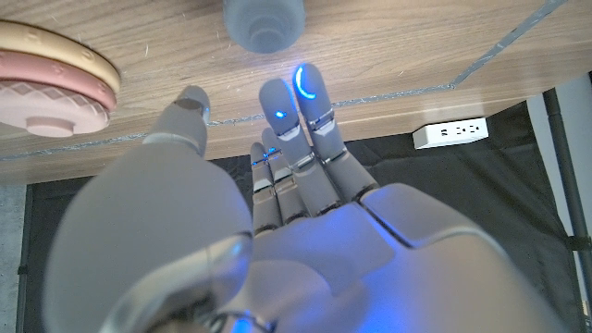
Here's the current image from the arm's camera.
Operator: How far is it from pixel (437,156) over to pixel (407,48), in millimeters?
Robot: 444 mm
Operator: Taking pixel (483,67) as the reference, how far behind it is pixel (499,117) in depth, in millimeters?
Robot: 228 mm
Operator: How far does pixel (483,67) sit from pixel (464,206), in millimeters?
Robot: 375 mm
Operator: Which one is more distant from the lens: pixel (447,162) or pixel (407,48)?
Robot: Pixel (447,162)
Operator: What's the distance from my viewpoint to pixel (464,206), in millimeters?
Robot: 529 mm
